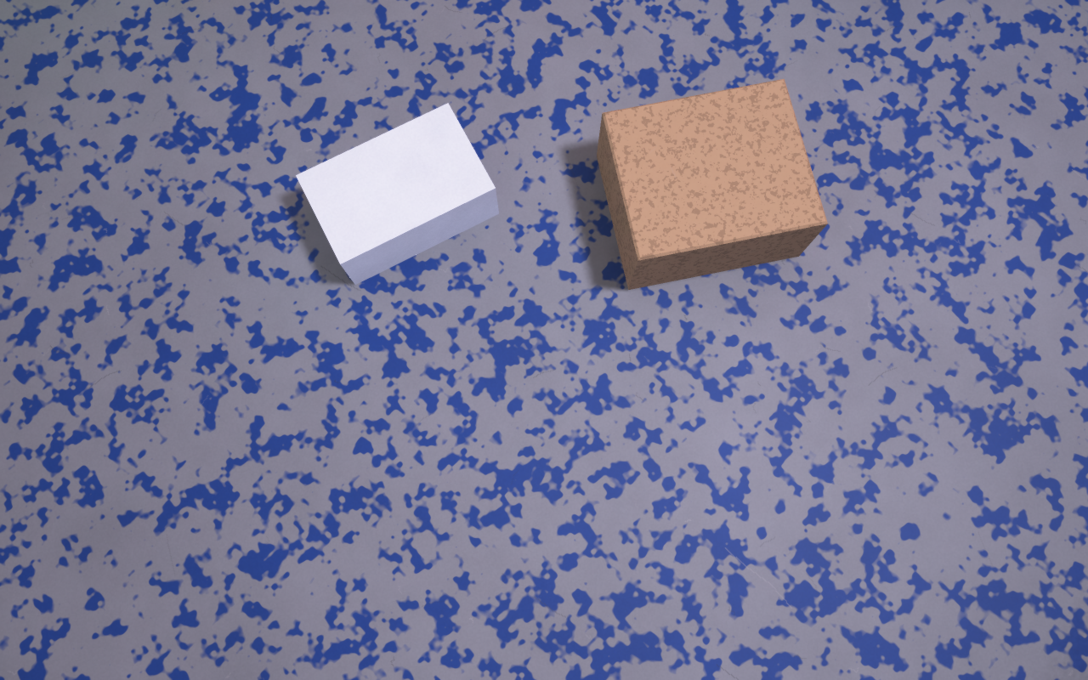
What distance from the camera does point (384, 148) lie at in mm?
304

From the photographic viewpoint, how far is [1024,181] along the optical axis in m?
0.33

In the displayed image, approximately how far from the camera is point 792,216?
0.938 ft

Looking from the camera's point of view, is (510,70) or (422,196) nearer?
(422,196)

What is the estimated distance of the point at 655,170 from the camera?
29.0 cm

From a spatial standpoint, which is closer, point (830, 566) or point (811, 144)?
point (830, 566)

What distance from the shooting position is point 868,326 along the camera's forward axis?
0.31 m

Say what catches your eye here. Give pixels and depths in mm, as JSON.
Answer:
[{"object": "box", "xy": [708, 184], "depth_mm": 289}]

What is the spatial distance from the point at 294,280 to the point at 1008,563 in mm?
274

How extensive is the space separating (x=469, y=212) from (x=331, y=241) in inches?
1.98

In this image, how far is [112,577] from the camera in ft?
0.96

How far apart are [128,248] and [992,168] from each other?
0.33 m

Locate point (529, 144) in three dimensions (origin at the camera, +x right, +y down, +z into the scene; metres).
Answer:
(-0.006, -0.077, 0.331)

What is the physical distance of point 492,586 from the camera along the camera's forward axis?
0.29 meters

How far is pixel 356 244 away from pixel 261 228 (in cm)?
5.1

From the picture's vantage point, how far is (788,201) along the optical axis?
28.7 cm

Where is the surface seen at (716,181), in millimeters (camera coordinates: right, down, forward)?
(59, -54, 289)
